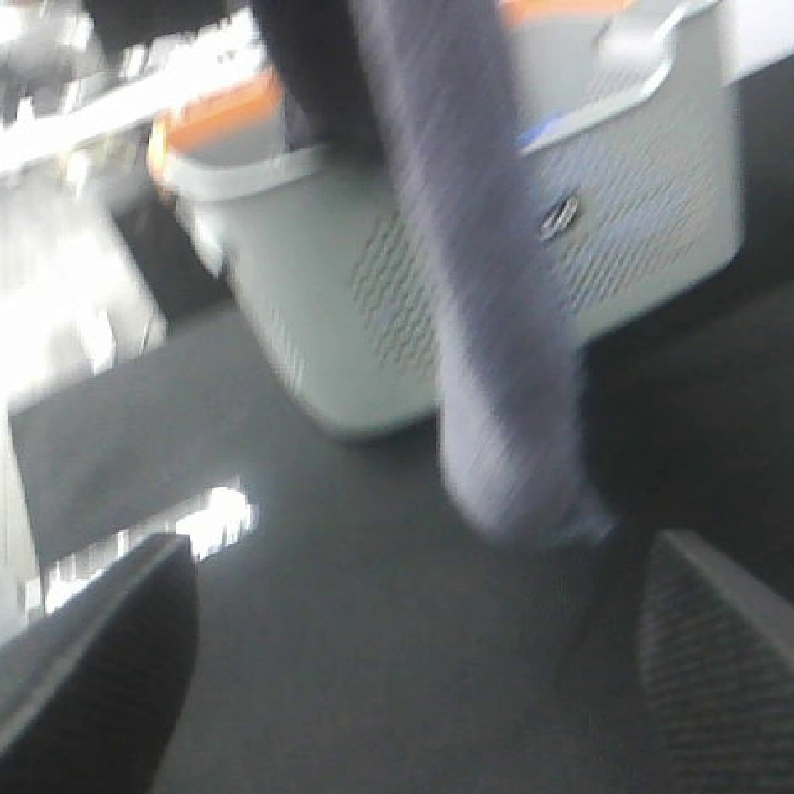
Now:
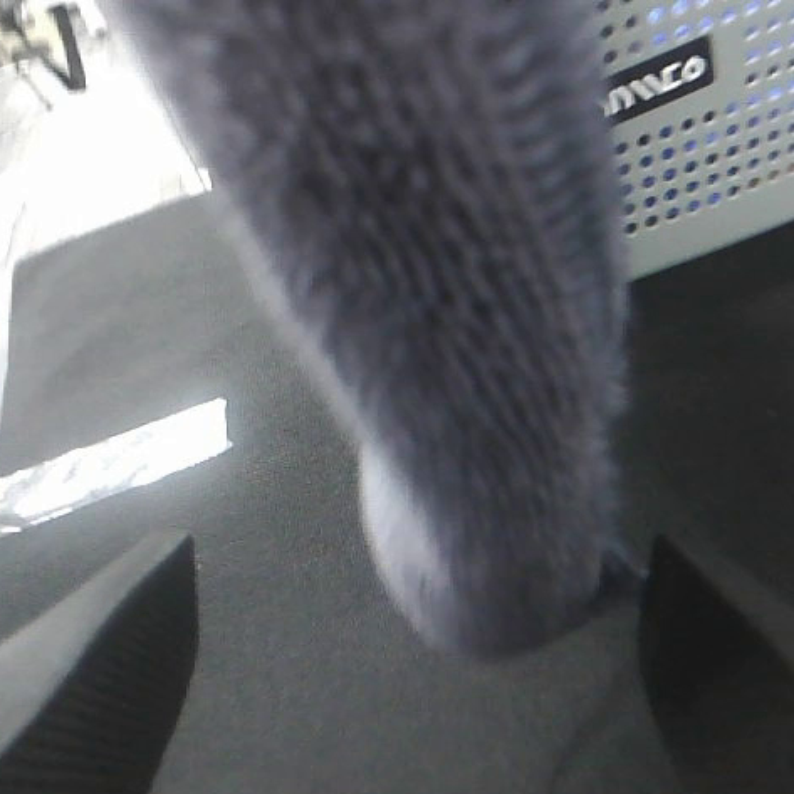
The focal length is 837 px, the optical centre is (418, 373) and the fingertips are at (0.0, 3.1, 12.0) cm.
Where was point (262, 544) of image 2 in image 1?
[298, 572]
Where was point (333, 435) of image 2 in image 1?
[337, 496]
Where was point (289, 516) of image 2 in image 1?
[316, 552]
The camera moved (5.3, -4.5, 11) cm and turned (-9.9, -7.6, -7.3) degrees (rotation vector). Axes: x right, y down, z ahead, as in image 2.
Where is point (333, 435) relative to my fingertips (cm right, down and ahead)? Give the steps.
In image 1: (337, 496)
Lens distortion: small
Without the rotation = (337, 496) rotated by (9.9, 7.6, 7.3) degrees = (443, 346)
Shift in x = 443 − 333 = 110 px
Pixels from centre = 443 − 418 = 25 px
Depth = (focal length × move right − pixels from centre × move ahead) ÷ shift = (837 × 5.3 − 25 × 11) ÷ 110 = (4436.1 − 275) ÷ 110 = 4161.1 ÷ 110 = 37.8 cm
Right of the camera = (x − centre x) × depth ÷ focal length = (333 − 418) × 37.8 ÷ 837 = -3.8 cm
Down from the camera = (y − centre y) × depth ÷ focal length = (435 − 373) × 37.8 ÷ 837 = 2.8 cm
From the fingertips = (right, down, depth) − fingertips = (-3.8, 2.8, 37.8) − (0.0, 3.1, 12.0) = (-3.8, -0.3, 25.8) cm
If I closed now, would that point be between the fingertips? no
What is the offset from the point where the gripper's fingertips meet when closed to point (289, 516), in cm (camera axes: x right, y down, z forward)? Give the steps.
In image 1: (316, 552)
Lens distortion: small
Without the rotation = (316, 552) rotated by (9.9, 7.6, 7.3) degrees = (416, 397)
Shift in x = 416 − 289 = 127 px
Pixels from centre = 416 − 418 = -2 px
Depth = (focal length × move right − pixels from centre × move ahead) ÷ shift = (837 × 5.3 − (-2) × 11) ÷ 127 = (4436.1 − (-22)) ÷ 127 = 4458.1 ÷ 127 = 35.1 cm
Right of the camera = (x − centre x) × depth ÷ focal length = (289 − 418) × 35.1 ÷ 837 = -5.4 cm
Down from the camera = (y − centre y) × depth ÷ focal length = (516 − 373) × 35.1 ÷ 837 = 6.0 cm
From the fingertips = (right, down, depth) − fingertips = (-5.4, 6.0, 35.1) − (0.0, 3.1, 12.0) = (-5.4, 2.9, 23.1) cm
If I closed now, would that point be between the fingertips? no
